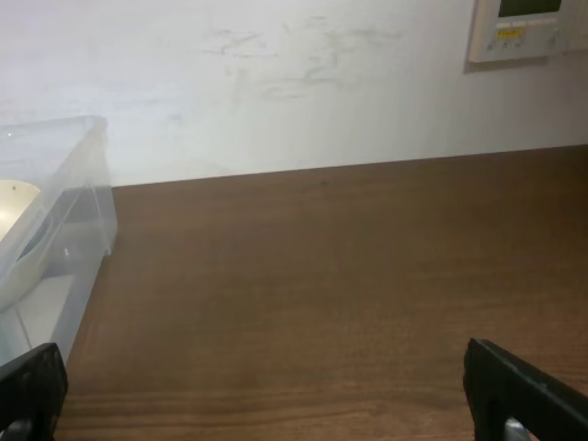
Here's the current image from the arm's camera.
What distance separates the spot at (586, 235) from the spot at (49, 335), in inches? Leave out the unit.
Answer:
20.3
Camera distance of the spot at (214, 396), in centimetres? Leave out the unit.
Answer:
27.9
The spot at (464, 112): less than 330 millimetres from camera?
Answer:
Nope.
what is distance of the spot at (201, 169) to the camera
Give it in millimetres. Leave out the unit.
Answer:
601
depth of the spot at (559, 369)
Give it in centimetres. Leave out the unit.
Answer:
29.7
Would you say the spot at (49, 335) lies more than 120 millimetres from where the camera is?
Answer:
Yep.
